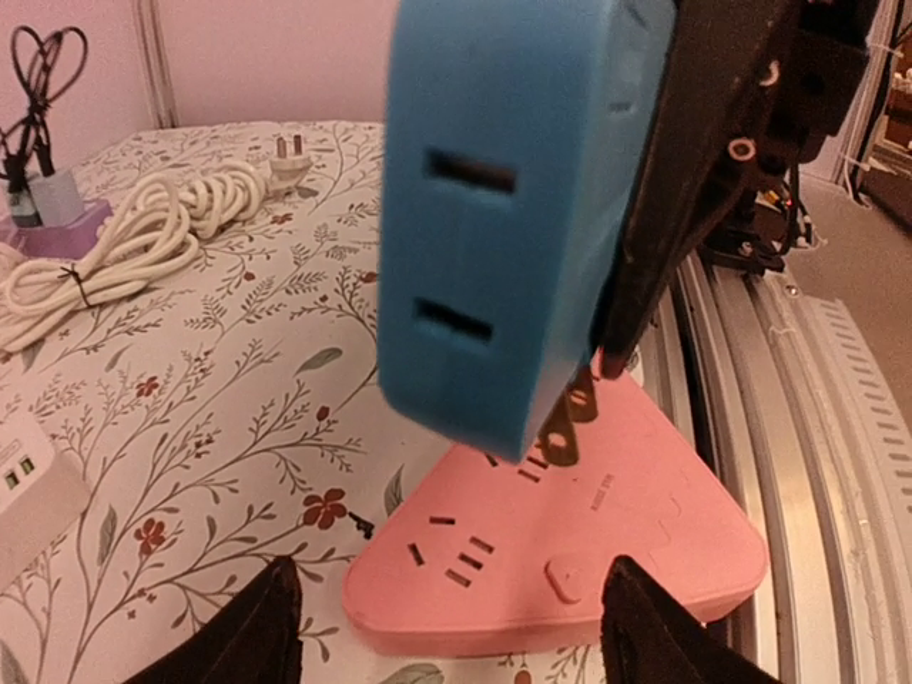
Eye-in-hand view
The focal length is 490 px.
Input: If the blue socket block at pixel (520, 106) slid into the plug at pixel (289, 170), which way would the plug at pixel (289, 170) get knocked from the camera's view, left or right?
Output: left
Input: Turn the image upside down: which of the white power strip at pixel (43, 488) or the plug at pixel (289, 170) would now appear lower?
Output: the plug
Input: Which side of the white power strip at pixel (43, 488), left or right from the camera's view, can a gripper come in from sideways with no risk of bumping the blue socket block at pixel (520, 106)?
Output: left
Input: Which piece, right or left, would the plug at pixel (289, 170) land in if the picture were sliced top to bottom at a point between the plug at pixel (289, 170) and the white power strip at pixel (43, 488)?
Output: right
Input: If the plug at pixel (289, 170) gets picked up only if it is not farther from the camera than the blue socket block at pixel (520, 106), does the plug at pixel (289, 170) get picked up?
Output: no
